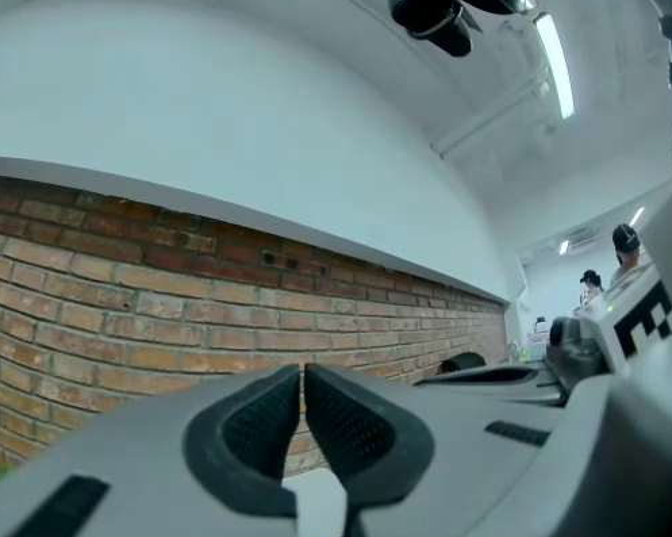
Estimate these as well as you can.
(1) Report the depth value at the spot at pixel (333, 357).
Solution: about 23.6 inches
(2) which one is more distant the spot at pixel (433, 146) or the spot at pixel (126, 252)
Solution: the spot at pixel (433, 146)
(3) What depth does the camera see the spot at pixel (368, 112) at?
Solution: about 40.9 inches
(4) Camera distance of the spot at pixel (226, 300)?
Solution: about 17.7 inches
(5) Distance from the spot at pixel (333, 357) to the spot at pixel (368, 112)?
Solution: about 50.2 inches
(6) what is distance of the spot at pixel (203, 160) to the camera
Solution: about 14.1 inches
